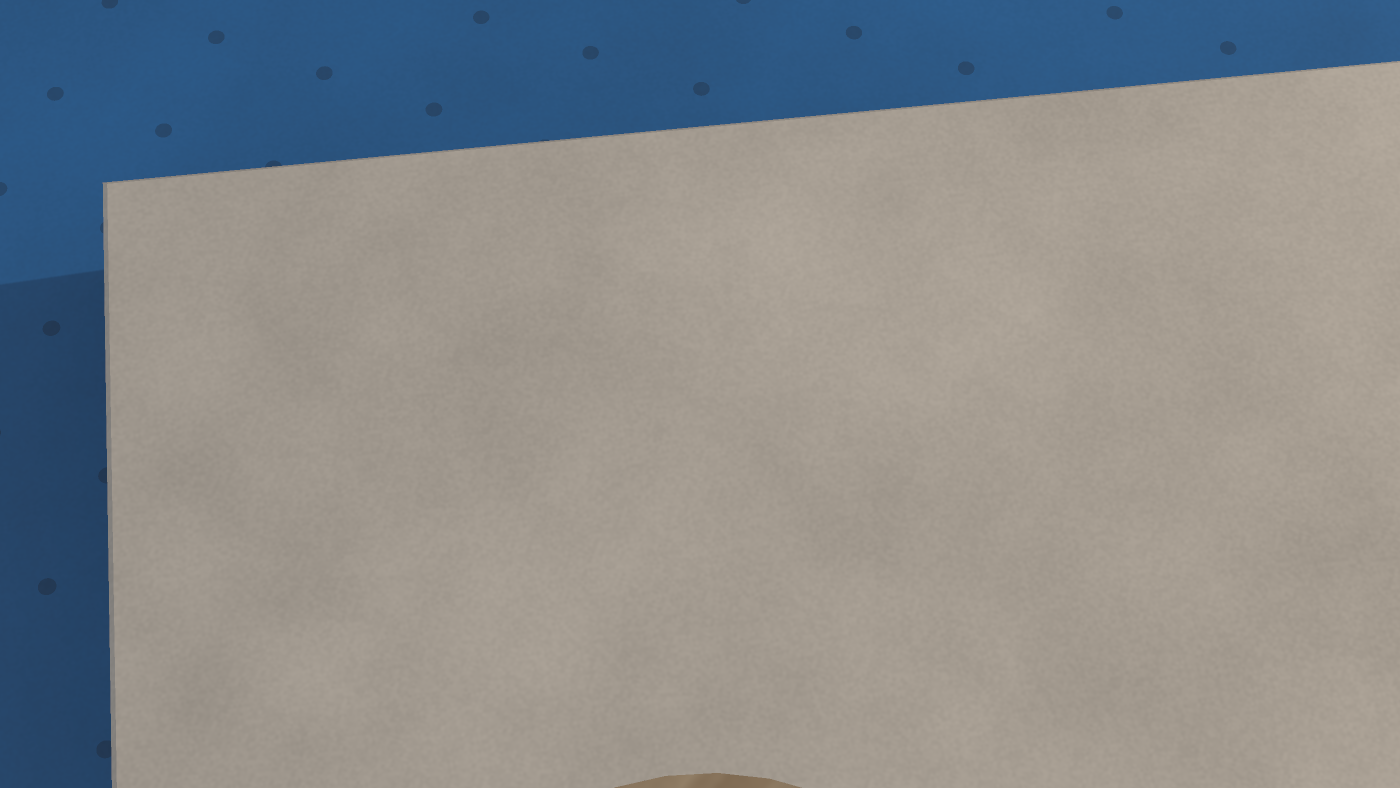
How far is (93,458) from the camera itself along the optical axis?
0.40 meters

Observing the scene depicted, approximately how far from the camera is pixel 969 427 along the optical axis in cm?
37.1

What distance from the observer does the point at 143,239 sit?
38.4 centimetres

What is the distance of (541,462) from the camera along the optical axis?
368 millimetres

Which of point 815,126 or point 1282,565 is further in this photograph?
point 815,126

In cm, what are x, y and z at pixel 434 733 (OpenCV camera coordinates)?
(-3.5, 4.5, 35.0)

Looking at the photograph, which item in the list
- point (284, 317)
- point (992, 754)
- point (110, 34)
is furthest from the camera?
point (110, 34)

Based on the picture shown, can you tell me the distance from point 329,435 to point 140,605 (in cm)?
3.5

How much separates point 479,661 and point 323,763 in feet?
0.08

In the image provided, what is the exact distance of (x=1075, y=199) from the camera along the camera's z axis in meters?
0.39

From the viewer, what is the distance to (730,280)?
1.252 ft

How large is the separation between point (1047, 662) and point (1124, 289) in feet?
0.20

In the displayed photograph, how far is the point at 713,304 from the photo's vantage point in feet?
1.25

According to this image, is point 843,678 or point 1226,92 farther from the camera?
point 1226,92

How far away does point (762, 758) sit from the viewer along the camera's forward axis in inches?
13.72

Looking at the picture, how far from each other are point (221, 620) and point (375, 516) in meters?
0.03

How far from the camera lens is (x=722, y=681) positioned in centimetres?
35.3

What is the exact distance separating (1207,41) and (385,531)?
16.3 cm

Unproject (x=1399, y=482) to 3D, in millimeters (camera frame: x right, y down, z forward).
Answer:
(98, 12, 368)

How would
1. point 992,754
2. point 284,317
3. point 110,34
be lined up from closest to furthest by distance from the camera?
point 992,754 → point 284,317 → point 110,34

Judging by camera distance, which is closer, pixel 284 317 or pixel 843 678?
pixel 843 678

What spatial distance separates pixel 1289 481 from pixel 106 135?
193 mm

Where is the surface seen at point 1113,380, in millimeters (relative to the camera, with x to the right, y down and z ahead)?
(59, -2, 375)
